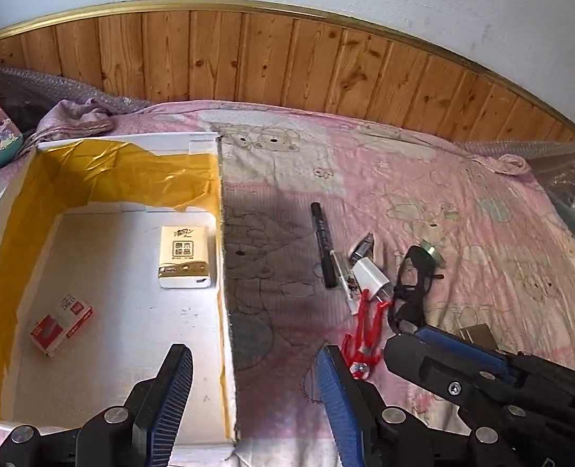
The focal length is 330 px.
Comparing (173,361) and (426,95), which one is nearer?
(173,361)

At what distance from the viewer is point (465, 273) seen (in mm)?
439

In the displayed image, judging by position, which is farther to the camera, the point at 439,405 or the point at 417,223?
the point at 417,223

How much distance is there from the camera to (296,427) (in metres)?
0.261

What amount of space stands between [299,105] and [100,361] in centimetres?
57.4

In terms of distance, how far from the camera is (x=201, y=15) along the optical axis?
47.5cm

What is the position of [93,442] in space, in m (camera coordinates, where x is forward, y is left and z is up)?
(0.056, 0.045, -0.049)

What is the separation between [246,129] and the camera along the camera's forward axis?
1.914 ft

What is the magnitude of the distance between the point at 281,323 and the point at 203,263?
10.4 cm

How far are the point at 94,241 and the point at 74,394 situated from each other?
19.0 centimetres

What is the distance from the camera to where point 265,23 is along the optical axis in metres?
0.502

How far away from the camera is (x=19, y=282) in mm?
256

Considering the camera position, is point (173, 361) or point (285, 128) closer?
point (173, 361)

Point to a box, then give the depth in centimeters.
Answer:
[185,255], 33.7 centimeters

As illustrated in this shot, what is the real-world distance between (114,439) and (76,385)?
257mm

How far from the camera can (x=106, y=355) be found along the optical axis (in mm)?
268

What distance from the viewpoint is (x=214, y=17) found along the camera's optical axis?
0.483m

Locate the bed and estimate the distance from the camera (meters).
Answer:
(495, 205), 0.597 meters

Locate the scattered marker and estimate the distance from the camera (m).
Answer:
[322, 245], 0.404 m

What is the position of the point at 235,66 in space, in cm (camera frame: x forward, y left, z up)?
(56.1, 9.0, 32.0)
